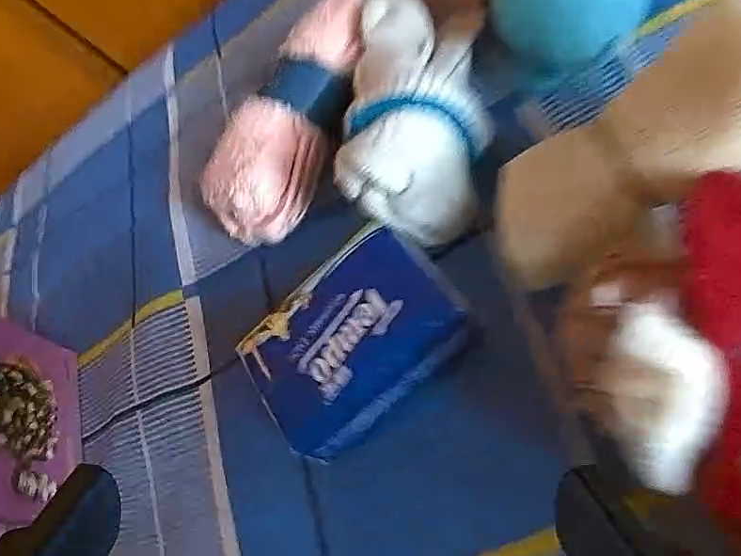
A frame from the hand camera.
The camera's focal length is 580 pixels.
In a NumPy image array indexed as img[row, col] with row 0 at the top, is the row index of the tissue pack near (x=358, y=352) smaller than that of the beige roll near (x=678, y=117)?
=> no
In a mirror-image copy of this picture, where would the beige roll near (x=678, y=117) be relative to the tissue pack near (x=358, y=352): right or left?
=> left
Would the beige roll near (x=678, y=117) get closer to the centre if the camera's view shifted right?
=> yes
